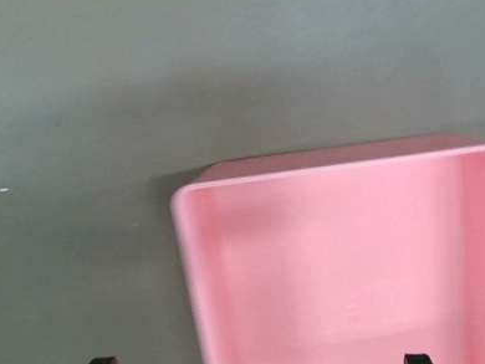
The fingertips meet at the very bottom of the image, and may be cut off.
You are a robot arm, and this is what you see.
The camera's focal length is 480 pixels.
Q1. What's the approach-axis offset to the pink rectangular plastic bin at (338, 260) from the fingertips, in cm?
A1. The pink rectangular plastic bin at (338, 260): 28 cm.

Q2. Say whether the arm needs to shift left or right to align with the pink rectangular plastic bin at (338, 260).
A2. I'd say right.

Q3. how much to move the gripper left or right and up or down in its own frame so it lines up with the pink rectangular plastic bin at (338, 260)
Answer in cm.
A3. Go 6 cm to the right and 4 cm down.

